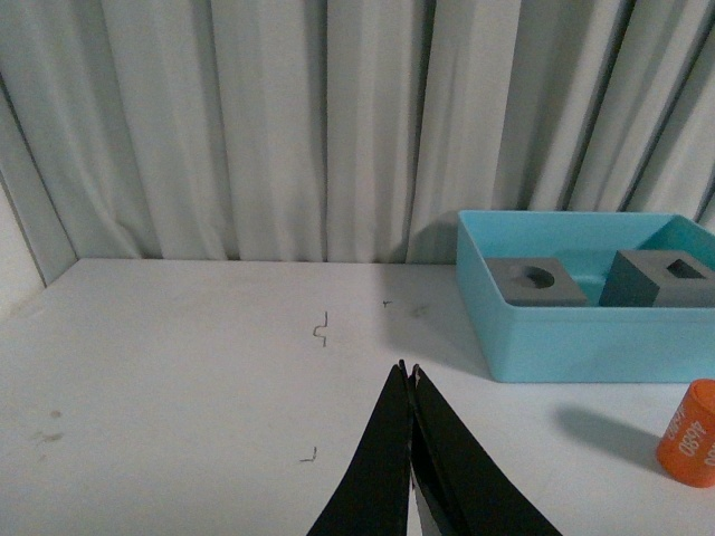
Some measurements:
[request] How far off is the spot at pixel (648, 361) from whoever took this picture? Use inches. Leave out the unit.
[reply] 18
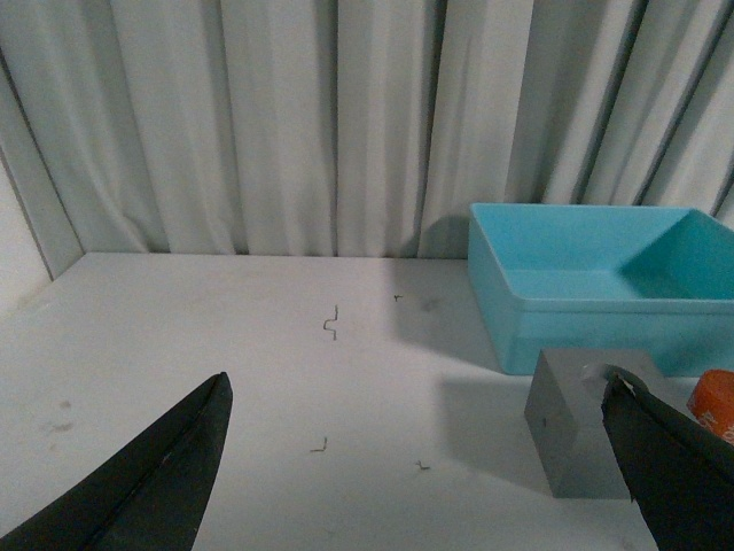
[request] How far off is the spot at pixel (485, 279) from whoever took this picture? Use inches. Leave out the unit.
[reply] 21
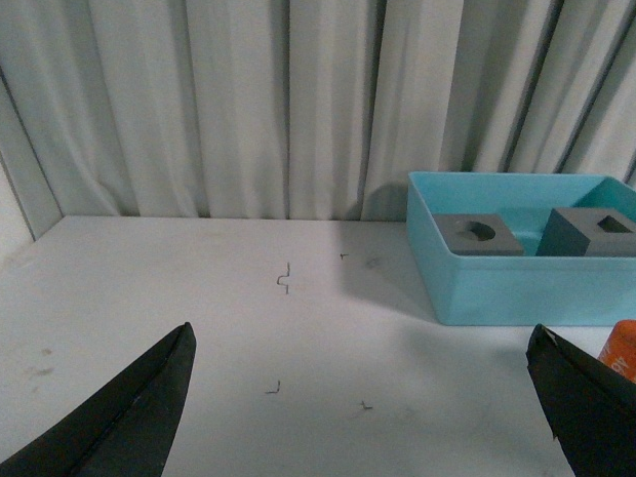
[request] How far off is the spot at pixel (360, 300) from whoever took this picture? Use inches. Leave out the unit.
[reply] 20
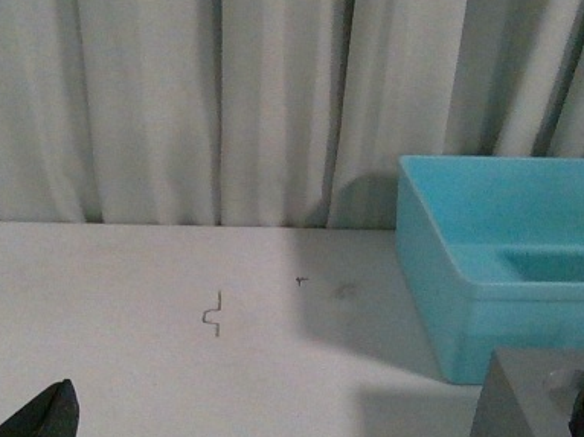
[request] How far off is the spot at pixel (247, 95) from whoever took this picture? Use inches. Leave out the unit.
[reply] 24
